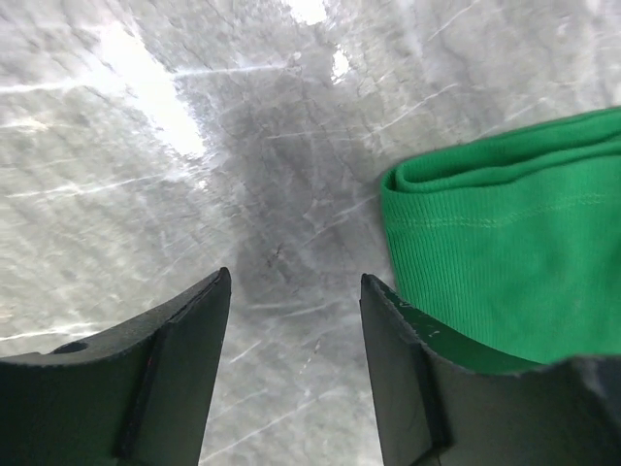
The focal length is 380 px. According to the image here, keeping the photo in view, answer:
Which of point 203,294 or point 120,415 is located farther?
point 203,294

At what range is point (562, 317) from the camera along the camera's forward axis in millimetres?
184

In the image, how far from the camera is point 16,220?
15.0 cm

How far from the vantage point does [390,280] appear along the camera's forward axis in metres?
0.171

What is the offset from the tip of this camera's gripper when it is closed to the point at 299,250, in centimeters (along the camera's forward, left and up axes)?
(1.3, -0.2, 1.1)

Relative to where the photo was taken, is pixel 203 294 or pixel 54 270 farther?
pixel 54 270

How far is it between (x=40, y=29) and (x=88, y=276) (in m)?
0.094

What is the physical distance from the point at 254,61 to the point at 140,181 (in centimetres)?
6.3

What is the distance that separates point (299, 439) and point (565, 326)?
151 mm

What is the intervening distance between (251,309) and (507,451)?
137 millimetres

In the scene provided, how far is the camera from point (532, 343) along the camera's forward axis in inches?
7.55

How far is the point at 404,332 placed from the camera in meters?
0.089

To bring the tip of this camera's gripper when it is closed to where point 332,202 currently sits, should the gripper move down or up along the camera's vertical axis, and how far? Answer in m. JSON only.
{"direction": "up", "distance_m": 0.031}

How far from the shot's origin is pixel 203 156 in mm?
144

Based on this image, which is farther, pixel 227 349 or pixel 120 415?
pixel 227 349

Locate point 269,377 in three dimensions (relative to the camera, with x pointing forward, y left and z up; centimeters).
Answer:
(19.1, 2.0, -7.1)

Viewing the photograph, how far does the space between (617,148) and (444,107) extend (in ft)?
0.237

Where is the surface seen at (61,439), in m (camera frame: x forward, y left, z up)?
(0.056, 0.037, -0.030)

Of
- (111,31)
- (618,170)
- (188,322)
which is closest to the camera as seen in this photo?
(188,322)

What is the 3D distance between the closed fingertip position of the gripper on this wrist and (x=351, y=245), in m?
0.030

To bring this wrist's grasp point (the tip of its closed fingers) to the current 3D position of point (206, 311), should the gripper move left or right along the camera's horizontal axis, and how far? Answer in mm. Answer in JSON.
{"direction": "left", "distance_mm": 26}

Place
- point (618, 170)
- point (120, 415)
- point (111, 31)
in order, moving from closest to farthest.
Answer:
point (120, 415) < point (111, 31) < point (618, 170)

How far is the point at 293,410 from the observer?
7.91 inches

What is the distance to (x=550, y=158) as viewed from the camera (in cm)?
14.8

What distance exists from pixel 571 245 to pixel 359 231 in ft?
0.310

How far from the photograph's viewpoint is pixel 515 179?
0.493 feet

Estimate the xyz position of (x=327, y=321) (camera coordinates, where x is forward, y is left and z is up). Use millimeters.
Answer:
(178, -9, -40)
